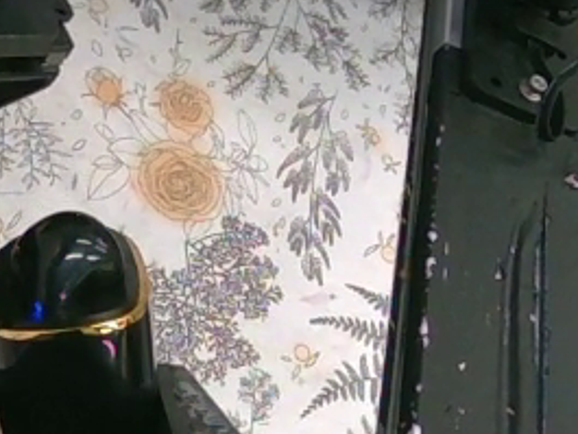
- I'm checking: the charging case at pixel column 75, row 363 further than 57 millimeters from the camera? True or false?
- true
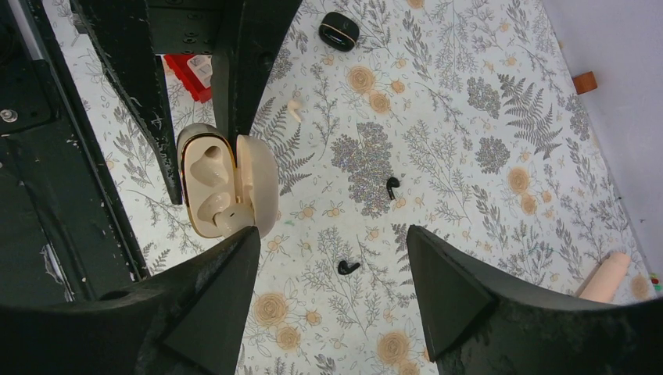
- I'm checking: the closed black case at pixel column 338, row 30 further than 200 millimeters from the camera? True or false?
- true
